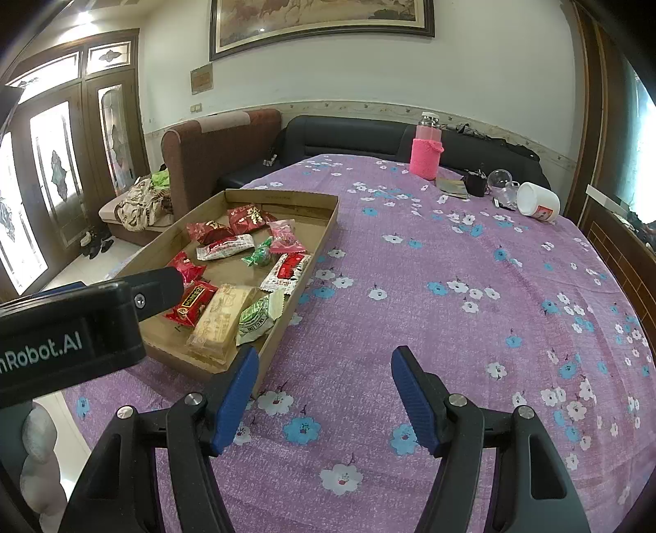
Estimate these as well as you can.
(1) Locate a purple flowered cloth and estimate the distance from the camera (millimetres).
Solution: (472,254), 315 mm
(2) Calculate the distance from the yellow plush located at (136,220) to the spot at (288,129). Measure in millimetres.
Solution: I don't see any yellow plush in this image.
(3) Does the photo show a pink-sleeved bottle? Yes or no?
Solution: yes
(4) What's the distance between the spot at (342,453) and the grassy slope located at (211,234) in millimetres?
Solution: No grassy slope in view, so I can't say.
